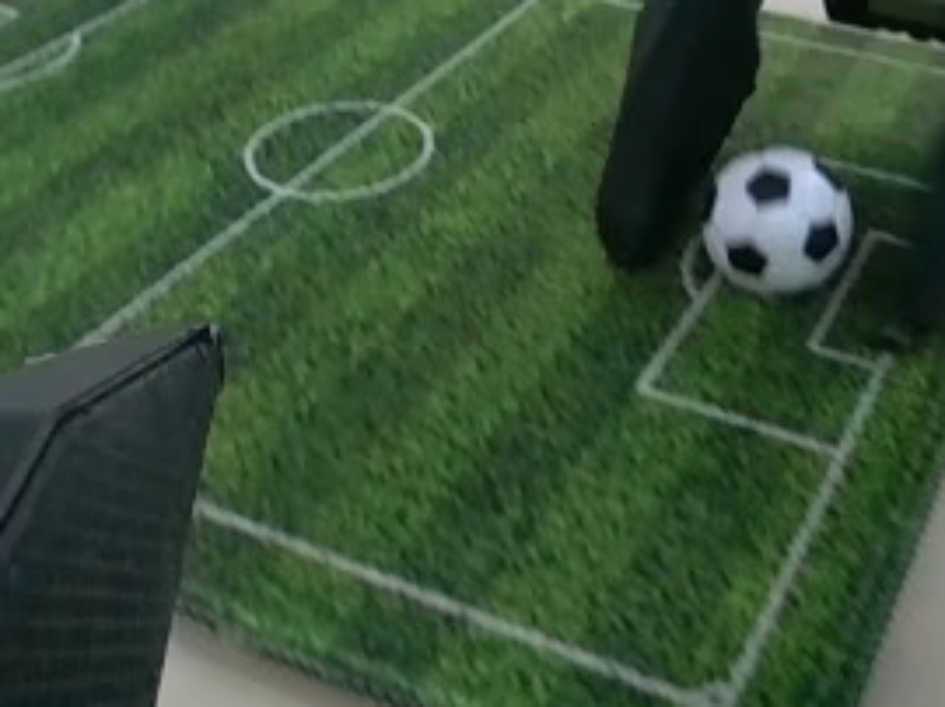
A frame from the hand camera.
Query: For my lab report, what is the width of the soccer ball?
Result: ~2.4cm
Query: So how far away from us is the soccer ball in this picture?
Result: ~21.8cm
